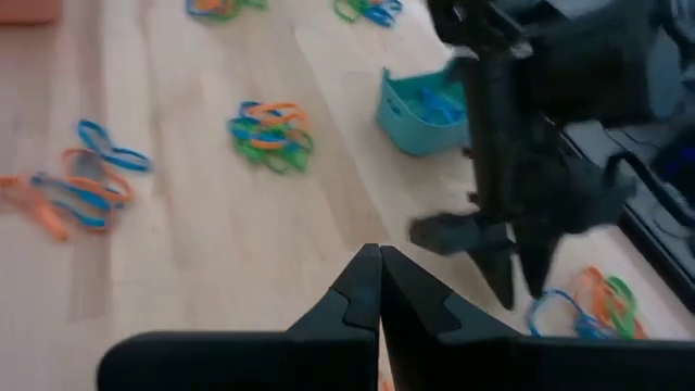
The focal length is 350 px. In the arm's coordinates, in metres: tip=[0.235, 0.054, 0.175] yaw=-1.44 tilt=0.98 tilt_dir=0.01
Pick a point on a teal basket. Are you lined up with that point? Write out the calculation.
Teal basket: pixel (426, 134)
Spot straight below the gripper: (319, 364)
Gap right in the picture ≈ 0.099 m
Gap up in the picture ≈ 0.223 m
Picture right, in the arm's axes = (cos(yaw), sin(yaw)) = (cos(-1.44), sin(-1.44)) = (0.130, -0.991)
Picture up, in the arm's axes = (-sin(yaw), cos(yaw)) = (0.991, 0.130)
Move = gap right × picture right + gap up × picture up = 0.099 × (0.130, -0.991) + 0.223 × (0.991, 0.130) = (0.234, -0.069) m
Target = tip + move = (0.235, 0.054) + (0.234, -0.069) = (0.469, -0.015) m
Distance to move = √(0.234² + (-0.069)²) = 0.244 m
Lined up (within 0.02 m)? 0.244 ≥ 0.02, so no
